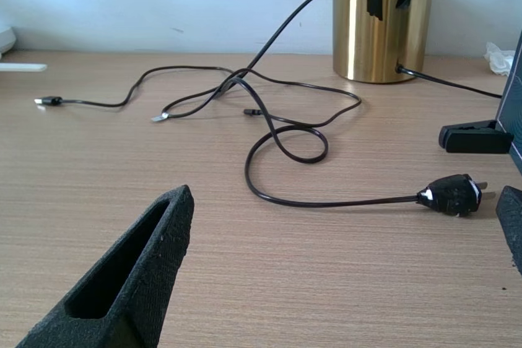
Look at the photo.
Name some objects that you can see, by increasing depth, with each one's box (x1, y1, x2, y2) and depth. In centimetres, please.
black power plug: [416, 174, 494, 216]; 29.2 cm
black plastic clip: [439, 120, 514, 154]; 36.0 cm

